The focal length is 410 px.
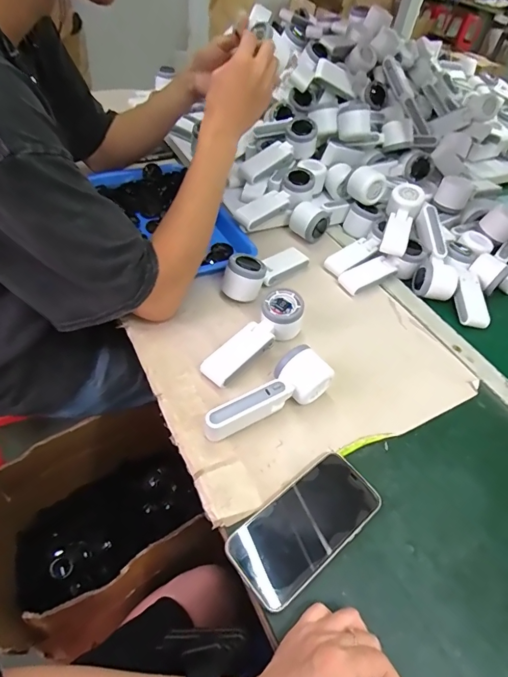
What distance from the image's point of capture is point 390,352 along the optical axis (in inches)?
23.55

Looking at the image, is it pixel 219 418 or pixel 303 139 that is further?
pixel 303 139

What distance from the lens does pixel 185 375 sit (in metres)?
0.518

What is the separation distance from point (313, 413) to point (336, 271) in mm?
279

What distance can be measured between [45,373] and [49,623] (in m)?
0.361

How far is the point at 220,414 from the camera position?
1.457ft

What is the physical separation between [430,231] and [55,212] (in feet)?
1.912

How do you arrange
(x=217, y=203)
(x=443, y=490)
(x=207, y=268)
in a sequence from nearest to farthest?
(x=443, y=490) → (x=217, y=203) → (x=207, y=268)

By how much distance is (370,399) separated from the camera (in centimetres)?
53.5

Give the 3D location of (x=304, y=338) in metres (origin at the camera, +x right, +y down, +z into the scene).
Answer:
(0.072, 0.000, 0.585)

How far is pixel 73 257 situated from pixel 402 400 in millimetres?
447

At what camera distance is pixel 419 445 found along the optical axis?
48.7cm

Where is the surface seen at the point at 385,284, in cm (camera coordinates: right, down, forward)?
(22.4, -9.1, 69.3)

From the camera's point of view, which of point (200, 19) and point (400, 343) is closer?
point (400, 343)

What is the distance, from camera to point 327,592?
376 mm

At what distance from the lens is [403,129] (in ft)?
2.669

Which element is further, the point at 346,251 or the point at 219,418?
the point at 346,251

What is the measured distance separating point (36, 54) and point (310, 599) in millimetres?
747

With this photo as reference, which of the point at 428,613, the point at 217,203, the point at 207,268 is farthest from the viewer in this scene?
the point at 207,268

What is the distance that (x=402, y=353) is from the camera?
597 mm

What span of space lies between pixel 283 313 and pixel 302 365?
0.308ft

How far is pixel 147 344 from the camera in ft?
1.814

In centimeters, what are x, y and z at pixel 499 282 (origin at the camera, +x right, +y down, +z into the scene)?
(41.5, -9.5, 69.0)
